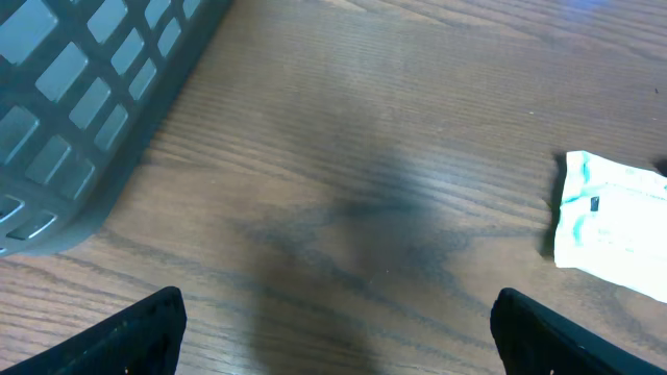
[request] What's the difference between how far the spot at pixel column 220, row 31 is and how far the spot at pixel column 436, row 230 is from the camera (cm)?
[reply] 6.1 cm
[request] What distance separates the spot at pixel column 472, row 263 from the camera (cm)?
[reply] 22.2 cm
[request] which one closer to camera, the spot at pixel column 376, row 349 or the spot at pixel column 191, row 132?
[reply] The spot at pixel column 376, row 349
